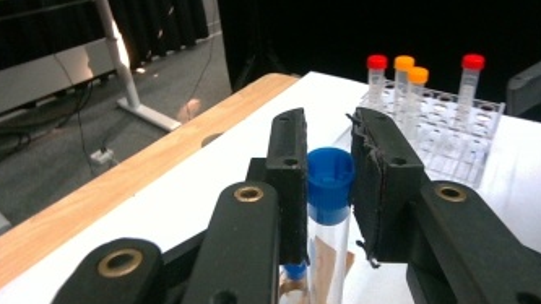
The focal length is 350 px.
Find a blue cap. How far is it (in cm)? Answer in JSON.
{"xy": [330, 161], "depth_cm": 9.3}
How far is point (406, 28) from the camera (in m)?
1.05
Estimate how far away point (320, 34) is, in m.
1.32
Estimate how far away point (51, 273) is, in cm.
32.5
